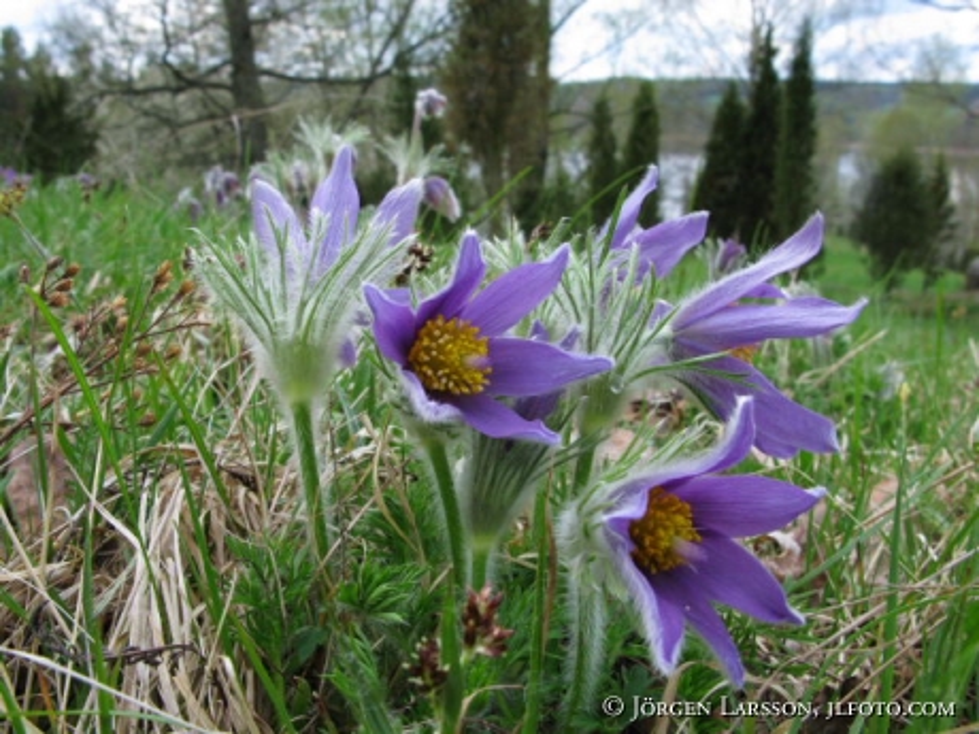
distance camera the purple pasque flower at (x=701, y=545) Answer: 29.1 cm
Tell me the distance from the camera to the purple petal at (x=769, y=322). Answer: 30.4 cm
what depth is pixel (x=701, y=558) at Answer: 28.4 cm
